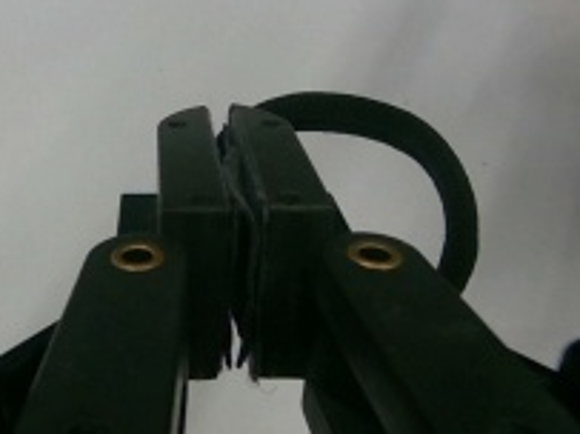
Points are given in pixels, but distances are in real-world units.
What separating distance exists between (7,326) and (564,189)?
0.19 m

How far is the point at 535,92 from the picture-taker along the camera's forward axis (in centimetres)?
25.4

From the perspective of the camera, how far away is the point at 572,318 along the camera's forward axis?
0.694ft

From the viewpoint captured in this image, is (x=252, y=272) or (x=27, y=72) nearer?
(x=252, y=272)

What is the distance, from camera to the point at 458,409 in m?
0.06

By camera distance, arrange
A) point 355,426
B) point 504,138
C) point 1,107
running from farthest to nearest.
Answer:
point 504,138 → point 1,107 → point 355,426

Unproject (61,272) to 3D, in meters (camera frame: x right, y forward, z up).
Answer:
(-0.074, 0.193, -0.018)

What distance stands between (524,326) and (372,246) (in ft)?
0.47

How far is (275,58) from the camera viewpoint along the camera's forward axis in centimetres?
24.8

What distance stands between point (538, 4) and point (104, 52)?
183 mm

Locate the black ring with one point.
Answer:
[427,164]

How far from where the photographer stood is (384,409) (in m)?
0.07

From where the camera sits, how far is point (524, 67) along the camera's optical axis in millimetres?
260

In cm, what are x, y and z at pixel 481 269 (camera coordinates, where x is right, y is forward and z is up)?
(6.0, 21.5, -1.7)

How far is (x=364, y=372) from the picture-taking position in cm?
6.9

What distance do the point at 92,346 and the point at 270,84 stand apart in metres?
0.19

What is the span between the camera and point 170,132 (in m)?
0.10

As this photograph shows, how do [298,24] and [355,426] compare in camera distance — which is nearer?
[355,426]
